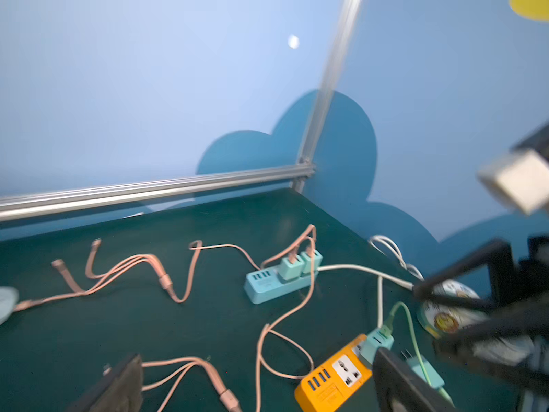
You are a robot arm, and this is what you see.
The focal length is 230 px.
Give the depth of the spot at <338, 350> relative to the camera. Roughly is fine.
Depth: 38 centimeters.
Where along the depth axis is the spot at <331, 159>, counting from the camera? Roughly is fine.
75 centimeters.
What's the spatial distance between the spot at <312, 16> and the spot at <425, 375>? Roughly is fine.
Approximately 70 centimeters.
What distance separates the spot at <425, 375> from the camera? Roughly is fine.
The depth is 36 centimeters.
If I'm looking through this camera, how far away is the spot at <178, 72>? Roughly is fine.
Depth: 46 centimeters.
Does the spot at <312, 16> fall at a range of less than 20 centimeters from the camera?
No.
